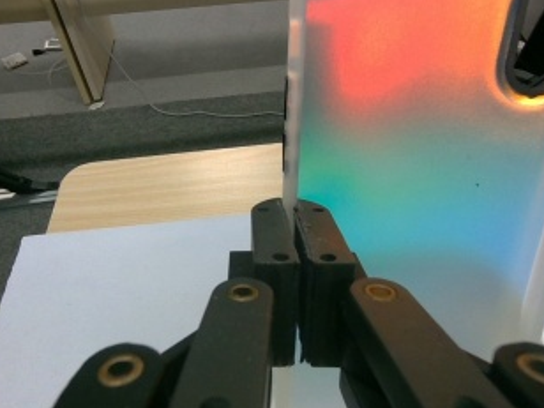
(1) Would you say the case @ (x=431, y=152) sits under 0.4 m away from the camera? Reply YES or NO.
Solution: YES.
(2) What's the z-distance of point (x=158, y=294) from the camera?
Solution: Roughly 0.23 m.
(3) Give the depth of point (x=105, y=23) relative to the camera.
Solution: About 1.66 m.
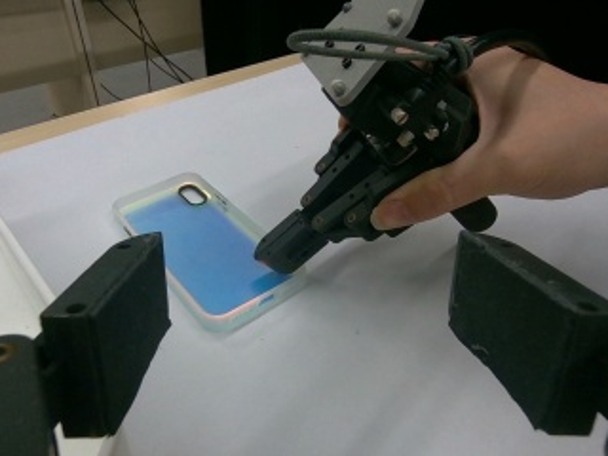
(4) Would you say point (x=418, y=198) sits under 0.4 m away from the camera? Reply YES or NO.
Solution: YES.
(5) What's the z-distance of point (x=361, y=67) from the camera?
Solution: Roughly 0.18 m.
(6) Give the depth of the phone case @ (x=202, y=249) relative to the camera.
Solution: About 0.28 m.
